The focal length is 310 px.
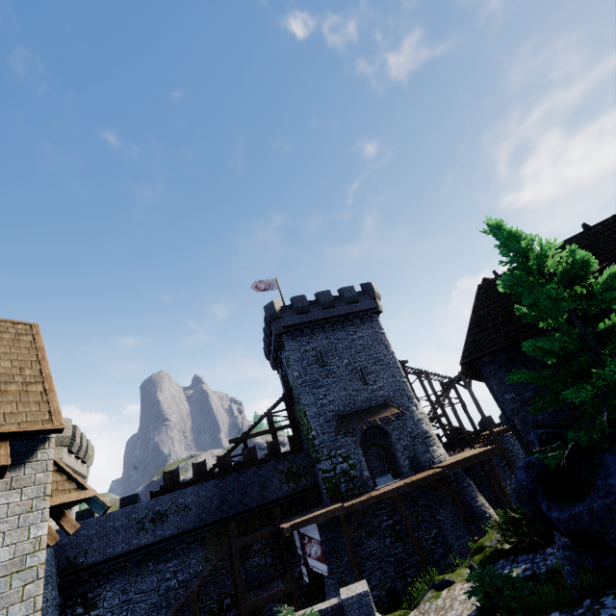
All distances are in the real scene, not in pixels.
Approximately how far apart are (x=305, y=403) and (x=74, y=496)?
20805 mm

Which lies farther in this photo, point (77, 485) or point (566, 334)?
point (566, 334)

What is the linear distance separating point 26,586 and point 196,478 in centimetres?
2190

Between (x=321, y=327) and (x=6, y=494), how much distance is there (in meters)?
25.0

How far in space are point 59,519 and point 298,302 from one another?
2376 cm

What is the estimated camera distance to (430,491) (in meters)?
23.0

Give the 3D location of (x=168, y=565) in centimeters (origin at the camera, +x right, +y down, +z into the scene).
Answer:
(-931, 1724, 2062)

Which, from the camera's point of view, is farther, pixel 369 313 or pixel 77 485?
pixel 369 313

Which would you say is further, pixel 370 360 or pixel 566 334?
pixel 370 360

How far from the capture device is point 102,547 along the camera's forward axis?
65.8 ft

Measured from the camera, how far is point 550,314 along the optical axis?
8523 millimetres

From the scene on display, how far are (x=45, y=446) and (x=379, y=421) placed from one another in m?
23.8

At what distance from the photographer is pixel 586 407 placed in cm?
957

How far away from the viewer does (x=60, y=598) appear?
1884 cm

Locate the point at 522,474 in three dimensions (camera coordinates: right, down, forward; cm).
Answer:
(581, 451, 836)

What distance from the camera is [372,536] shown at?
21000 mm

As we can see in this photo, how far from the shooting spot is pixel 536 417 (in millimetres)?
10977

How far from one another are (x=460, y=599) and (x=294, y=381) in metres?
16.8

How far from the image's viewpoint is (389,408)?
1014 inches

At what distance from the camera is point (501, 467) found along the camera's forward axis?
27.5 meters

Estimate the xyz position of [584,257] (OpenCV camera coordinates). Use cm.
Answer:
(769, -140, 856)

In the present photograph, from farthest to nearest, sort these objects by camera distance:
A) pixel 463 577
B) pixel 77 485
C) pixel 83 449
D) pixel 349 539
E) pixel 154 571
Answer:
1. pixel 83 449
2. pixel 154 571
3. pixel 349 539
4. pixel 463 577
5. pixel 77 485

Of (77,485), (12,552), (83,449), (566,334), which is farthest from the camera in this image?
(83,449)
